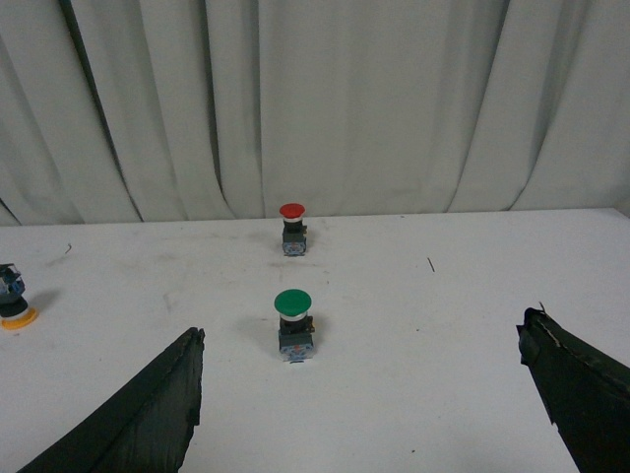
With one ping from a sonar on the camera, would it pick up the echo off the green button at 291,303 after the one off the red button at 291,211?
no

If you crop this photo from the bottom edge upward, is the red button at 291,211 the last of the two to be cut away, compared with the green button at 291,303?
yes

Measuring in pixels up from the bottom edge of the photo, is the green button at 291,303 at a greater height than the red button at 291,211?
no

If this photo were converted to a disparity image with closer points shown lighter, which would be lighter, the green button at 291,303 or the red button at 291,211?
the green button

